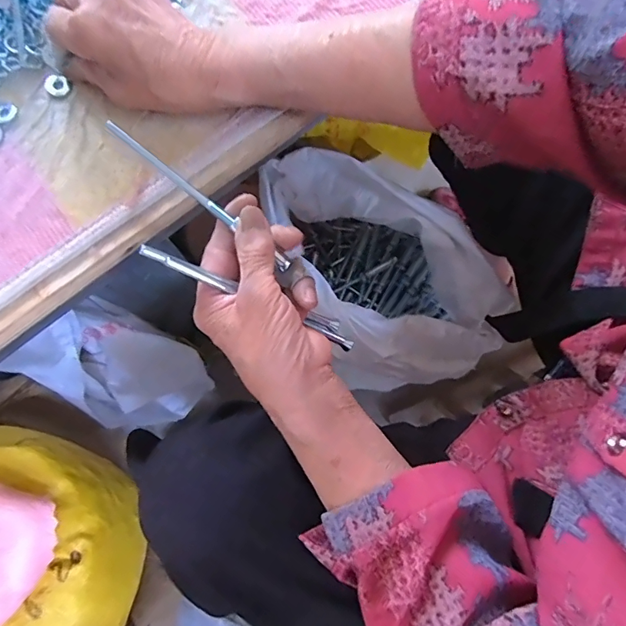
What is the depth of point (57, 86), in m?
0.34
